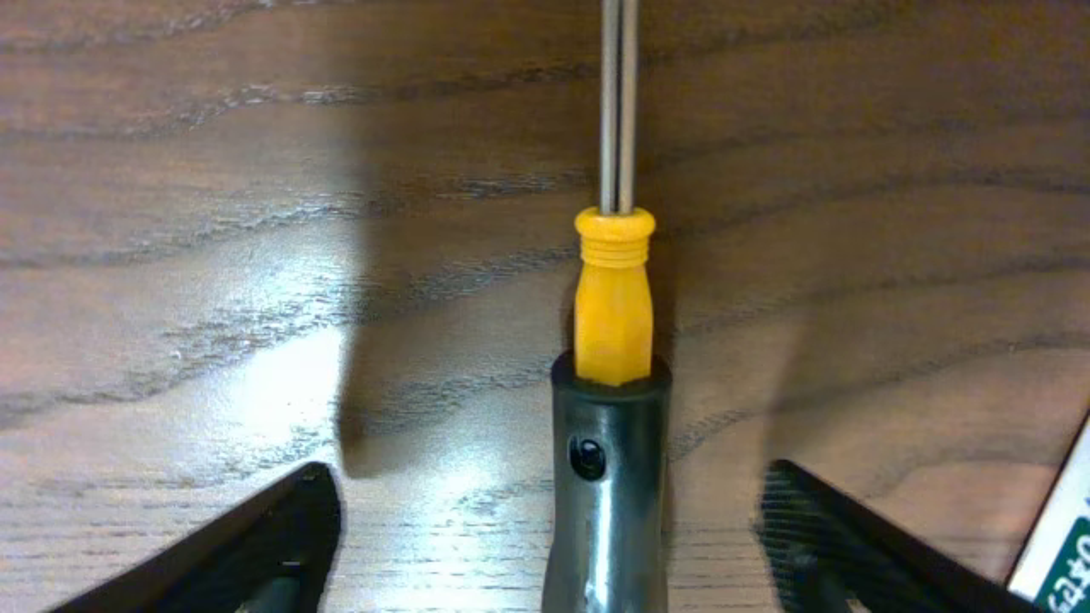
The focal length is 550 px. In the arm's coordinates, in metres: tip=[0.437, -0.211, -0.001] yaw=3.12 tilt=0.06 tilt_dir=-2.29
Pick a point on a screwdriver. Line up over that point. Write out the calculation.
Screwdriver: at (612, 307)
Where the gripper would land: (537, 474)
Error right in the picture ≈ 0.010 m
Error up in the picture ≈ 0.039 m
Picture right, in the arm's axes = (cos(yaw), sin(yaw)) = (cos(3.12), sin(3.12)) = (-1.000, 0.022)
Picture up, in the arm's axes = (-sin(yaw), cos(yaw)) = (-0.022, -1.000)
Move = error right · picture right + error up · picture up = 0.010 · (-1.000, 0.022) + 0.039 · (-0.022, -1.000) = (-0.011, -0.039) m
Target = tip + move = (0.437, -0.211) + (-0.011, -0.039) = (0.426, -0.250) m
Length of the move = √((-0.011)² + (-0.039)²) = 0.041 m
Lined up to begin with (within 0.02 m)? 0.041 ≥ 0.02, so no
